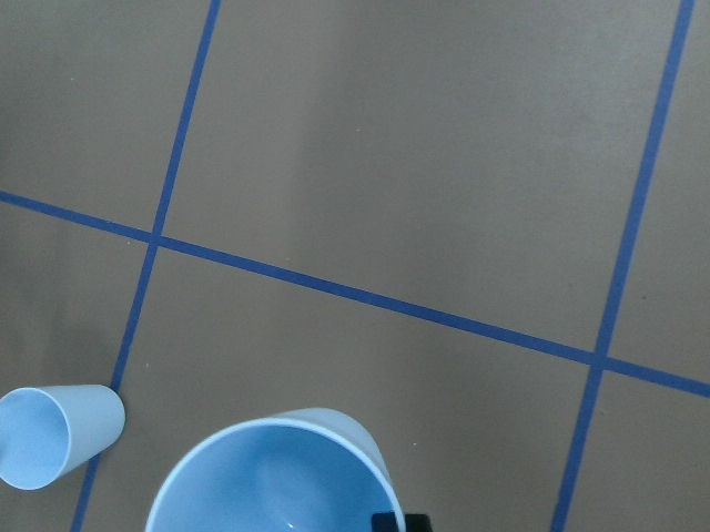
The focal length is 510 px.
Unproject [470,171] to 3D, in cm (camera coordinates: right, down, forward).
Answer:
(9.5, -7.7, 42.2)

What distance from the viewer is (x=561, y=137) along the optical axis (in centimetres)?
41.0

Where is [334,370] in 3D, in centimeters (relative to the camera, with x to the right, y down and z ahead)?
(-1.8, 9.0, 43.1)

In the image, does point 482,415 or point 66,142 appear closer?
point 482,415

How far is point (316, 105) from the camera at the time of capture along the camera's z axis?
0.450m

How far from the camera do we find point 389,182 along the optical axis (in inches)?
17.07

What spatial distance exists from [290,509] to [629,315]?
11.79 inches

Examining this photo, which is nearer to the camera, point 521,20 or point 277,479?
point 277,479

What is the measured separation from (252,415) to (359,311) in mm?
130

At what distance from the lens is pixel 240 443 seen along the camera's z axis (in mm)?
214

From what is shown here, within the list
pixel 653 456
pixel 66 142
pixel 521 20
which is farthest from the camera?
pixel 66 142

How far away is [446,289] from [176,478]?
11.09 inches

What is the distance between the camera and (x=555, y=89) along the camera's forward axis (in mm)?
414

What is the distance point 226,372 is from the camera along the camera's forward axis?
1.472 feet

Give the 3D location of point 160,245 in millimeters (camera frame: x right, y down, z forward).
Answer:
(-179, -17, 469)

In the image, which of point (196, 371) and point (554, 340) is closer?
point (554, 340)

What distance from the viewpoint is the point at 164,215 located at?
0.470 metres

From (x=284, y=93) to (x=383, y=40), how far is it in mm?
98

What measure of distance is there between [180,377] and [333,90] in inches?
11.35

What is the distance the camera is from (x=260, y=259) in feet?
1.477

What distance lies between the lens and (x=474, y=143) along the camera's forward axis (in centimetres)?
42.3

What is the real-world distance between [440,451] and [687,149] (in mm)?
304

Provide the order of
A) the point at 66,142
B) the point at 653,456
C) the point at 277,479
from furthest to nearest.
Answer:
the point at 66,142 > the point at 653,456 > the point at 277,479
